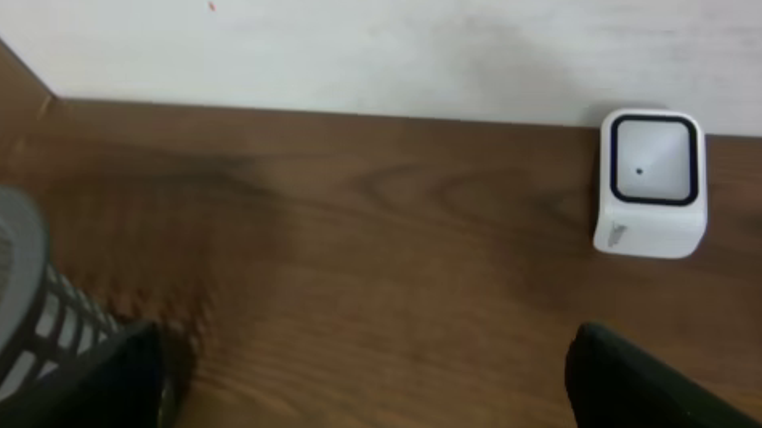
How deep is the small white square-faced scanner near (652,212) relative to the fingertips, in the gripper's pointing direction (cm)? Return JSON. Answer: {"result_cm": 32.3}
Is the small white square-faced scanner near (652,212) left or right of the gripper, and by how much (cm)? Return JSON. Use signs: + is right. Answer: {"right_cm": 25.7}
